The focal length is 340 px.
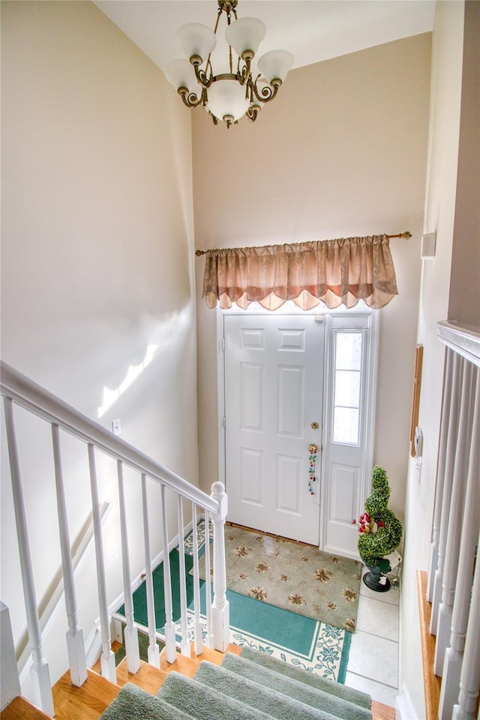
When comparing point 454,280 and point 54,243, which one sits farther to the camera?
point 54,243

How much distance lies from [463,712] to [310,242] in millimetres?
2575

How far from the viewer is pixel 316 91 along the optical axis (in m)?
2.61

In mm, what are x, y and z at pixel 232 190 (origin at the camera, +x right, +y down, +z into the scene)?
(-62, -1467, 2957)

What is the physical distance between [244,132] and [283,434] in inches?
102

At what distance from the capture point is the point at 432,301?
5.55ft

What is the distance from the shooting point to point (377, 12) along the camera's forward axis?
2115mm

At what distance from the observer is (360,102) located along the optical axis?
8.20 ft

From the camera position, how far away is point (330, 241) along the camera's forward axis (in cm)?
261

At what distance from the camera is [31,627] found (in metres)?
0.88

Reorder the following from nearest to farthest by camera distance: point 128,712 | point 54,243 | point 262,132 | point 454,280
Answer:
point 128,712
point 454,280
point 54,243
point 262,132

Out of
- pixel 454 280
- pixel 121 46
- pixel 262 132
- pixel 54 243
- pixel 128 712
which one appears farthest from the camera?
pixel 262 132

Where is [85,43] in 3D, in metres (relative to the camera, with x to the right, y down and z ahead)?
(-0.90, -1.84, 1.97)

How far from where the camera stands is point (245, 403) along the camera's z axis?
315 centimetres

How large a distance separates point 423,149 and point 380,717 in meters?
3.37

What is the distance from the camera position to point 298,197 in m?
2.75

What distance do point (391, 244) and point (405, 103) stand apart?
951 mm

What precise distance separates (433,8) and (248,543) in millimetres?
4099

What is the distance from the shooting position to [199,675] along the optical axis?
1.43 metres

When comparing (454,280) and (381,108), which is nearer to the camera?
(454,280)

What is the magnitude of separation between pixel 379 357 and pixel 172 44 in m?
2.67

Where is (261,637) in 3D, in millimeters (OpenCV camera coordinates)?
(139, 1805, 2215)

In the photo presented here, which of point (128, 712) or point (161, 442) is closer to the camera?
point (128, 712)
